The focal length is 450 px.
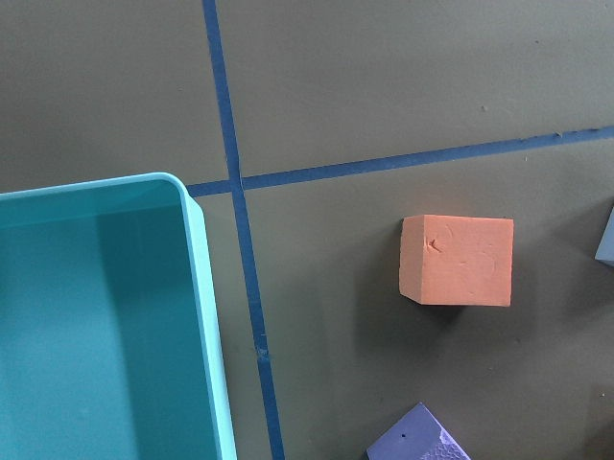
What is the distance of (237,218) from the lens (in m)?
0.350

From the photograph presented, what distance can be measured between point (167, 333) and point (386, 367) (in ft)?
0.573

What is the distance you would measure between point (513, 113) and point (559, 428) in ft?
0.866

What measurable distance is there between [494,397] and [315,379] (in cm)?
14.9

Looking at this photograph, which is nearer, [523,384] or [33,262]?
[33,262]

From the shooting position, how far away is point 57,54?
33.9cm

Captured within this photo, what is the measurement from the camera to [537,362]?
14.46 inches

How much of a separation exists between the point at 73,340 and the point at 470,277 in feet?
0.972

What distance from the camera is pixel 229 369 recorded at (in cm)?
35.0

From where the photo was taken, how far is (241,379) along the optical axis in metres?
0.351

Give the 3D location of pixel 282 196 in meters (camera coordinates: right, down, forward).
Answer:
(-0.020, -0.028, 0.352)

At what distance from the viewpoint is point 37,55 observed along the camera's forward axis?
33.9 cm

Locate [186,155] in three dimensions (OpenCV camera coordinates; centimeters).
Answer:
(-9.4, -6.0, 34.7)

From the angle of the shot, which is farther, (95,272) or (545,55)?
(545,55)

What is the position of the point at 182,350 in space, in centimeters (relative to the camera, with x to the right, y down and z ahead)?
(-9.7, 9.1, 34.6)

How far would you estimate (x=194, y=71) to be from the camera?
13.65 inches

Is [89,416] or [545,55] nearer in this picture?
[89,416]

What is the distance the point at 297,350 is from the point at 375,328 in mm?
65

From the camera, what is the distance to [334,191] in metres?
0.355

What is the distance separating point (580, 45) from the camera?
36.8 centimetres

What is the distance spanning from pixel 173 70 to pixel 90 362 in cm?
23.4
